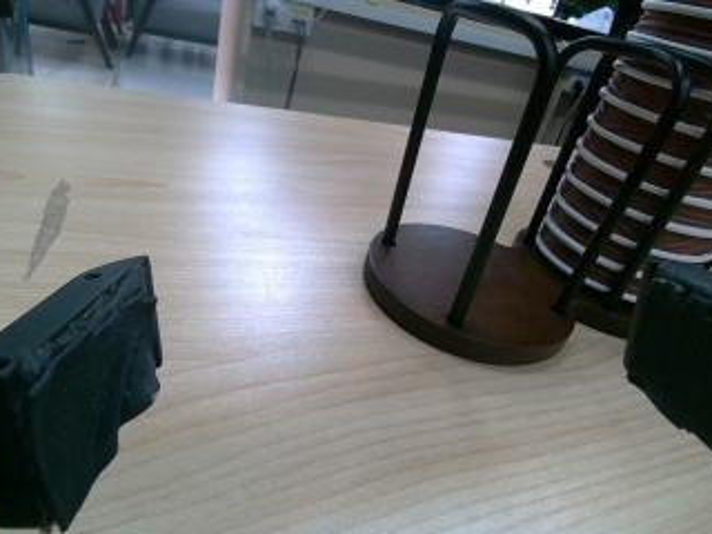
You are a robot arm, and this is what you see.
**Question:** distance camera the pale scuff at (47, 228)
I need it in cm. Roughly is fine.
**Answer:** 21 cm

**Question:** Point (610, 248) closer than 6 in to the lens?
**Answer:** nope

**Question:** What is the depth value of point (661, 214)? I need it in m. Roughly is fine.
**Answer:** 0.22 m

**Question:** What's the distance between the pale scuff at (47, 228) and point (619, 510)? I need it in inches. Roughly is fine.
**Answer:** 10 in

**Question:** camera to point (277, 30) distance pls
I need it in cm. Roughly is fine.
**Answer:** 139 cm

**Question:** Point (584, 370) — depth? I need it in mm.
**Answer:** 223 mm

